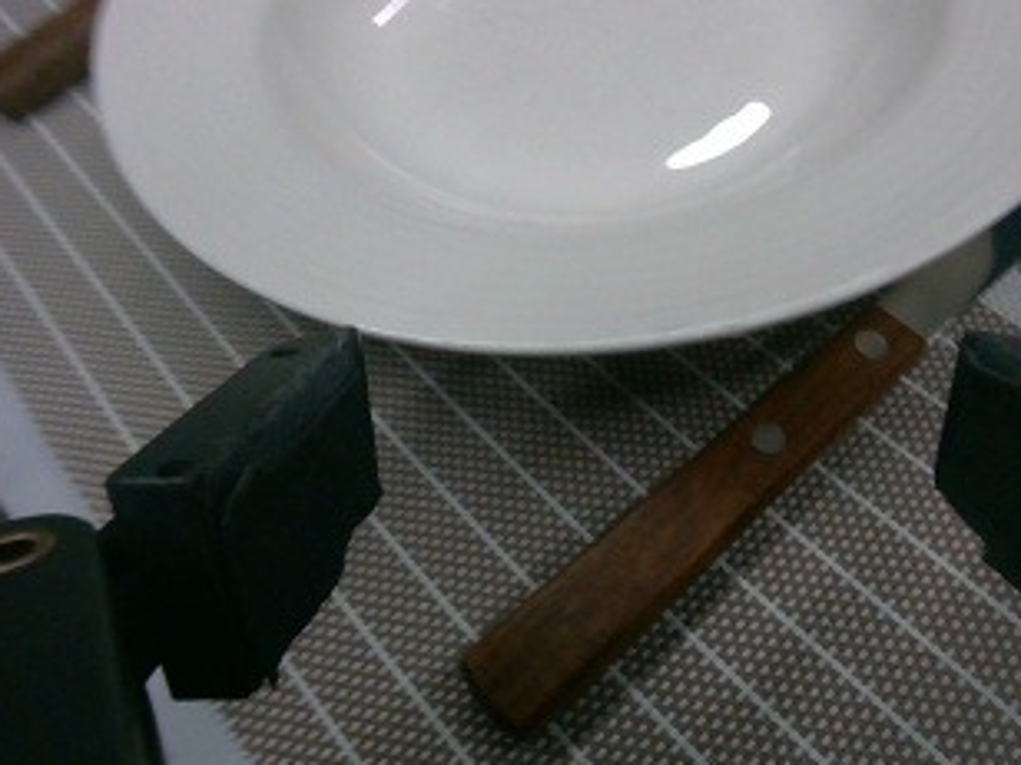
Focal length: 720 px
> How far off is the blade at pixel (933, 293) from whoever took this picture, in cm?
~14.4 centimetres
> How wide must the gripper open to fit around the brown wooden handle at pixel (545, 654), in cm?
~1.5 centimetres
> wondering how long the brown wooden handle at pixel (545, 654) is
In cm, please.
~10.0 centimetres
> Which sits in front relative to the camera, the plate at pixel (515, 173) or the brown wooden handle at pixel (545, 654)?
the brown wooden handle
